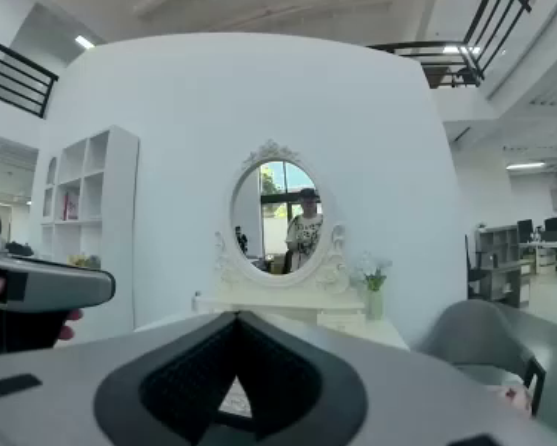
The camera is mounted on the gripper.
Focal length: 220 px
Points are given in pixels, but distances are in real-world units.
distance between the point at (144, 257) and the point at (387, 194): 1.42 m
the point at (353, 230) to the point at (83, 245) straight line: 1.76 m
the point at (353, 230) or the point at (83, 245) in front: The point at (353, 230)
